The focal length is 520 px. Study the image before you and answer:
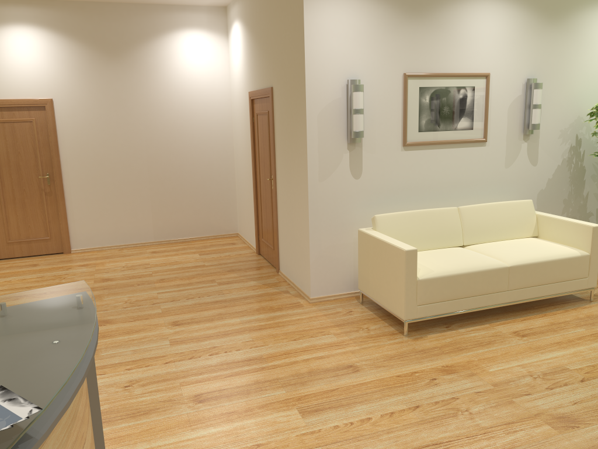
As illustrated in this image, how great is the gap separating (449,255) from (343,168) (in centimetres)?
127

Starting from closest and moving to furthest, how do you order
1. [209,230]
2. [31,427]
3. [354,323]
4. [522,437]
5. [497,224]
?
[31,427] < [522,437] < [354,323] < [497,224] < [209,230]

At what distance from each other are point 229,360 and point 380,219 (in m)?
1.90

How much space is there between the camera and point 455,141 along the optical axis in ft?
17.4

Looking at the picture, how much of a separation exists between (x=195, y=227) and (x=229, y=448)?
17.1 feet

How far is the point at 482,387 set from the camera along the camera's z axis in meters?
3.46

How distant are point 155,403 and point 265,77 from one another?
12.5 feet

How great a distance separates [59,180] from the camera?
7066 mm

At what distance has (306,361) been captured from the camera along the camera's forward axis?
3.90 m

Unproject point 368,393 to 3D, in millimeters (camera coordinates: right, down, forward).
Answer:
(458, 1118, 3426)

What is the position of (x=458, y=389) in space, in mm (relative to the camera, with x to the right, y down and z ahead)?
(1060, 1095, 3449)

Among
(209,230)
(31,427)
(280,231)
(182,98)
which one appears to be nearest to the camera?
(31,427)

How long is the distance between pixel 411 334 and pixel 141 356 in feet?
7.19

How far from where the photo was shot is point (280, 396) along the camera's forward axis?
3419 mm

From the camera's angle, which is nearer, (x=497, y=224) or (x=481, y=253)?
(x=481, y=253)

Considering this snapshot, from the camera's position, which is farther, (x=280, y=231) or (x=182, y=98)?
(x=182, y=98)

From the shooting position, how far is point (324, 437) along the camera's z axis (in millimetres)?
2974

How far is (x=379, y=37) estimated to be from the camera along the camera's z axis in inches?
190

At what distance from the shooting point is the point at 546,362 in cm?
377

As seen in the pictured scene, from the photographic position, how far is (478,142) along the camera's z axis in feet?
17.7

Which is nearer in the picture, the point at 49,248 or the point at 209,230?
the point at 49,248

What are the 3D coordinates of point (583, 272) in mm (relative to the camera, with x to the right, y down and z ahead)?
(2643, 442, 4808)

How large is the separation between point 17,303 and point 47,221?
223 inches
